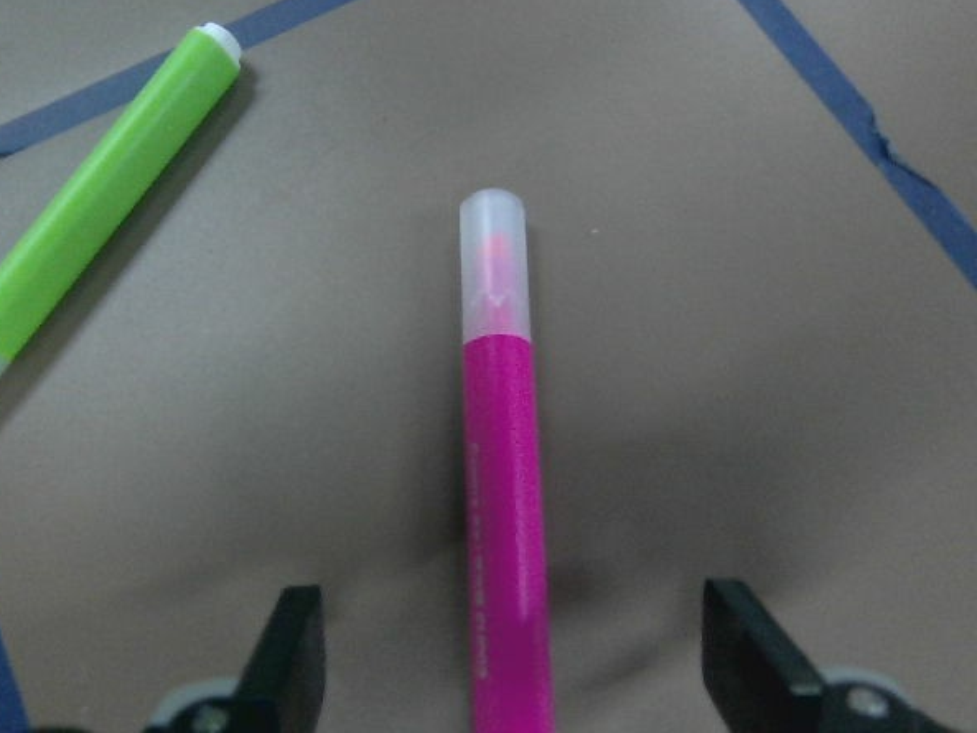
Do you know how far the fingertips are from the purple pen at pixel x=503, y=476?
roughly 1.1 inches
